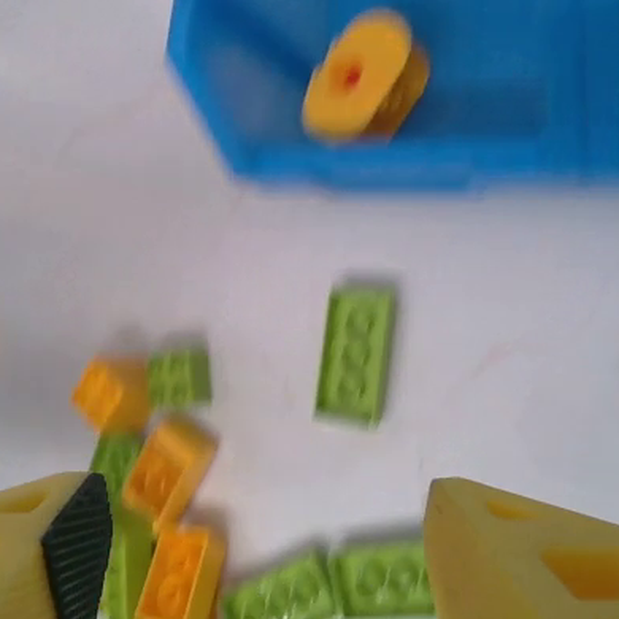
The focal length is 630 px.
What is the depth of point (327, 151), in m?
0.273
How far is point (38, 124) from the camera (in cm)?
46.8
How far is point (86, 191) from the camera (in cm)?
43.1
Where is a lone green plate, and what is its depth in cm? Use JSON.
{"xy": [356, 353], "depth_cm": 30.7}
